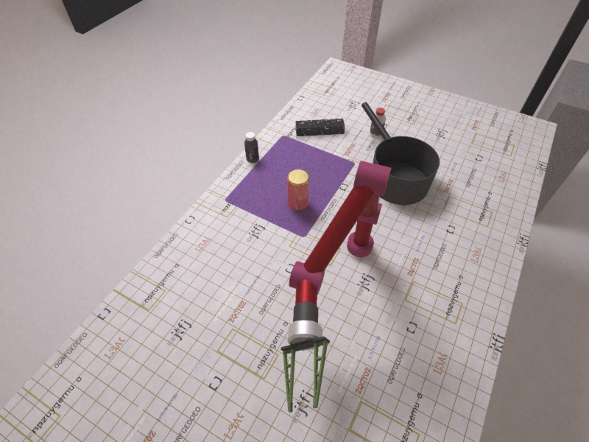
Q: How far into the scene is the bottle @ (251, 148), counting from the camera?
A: From the lens, the bottle @ (251, 148) is about 1.34 meters away.
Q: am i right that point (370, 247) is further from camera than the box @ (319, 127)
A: No
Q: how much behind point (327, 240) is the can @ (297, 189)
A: The depth gap between point (327, 240) and the farther can @ (297, 189) is 0.37 meters.
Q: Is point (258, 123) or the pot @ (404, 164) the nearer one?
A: Of point (258, 123) and the pot @ (404, 164), the shallower in depth is the pot @ (404, 164).
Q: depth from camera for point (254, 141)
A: The distance from the camera to point (254, 141) is 1.33 meters.
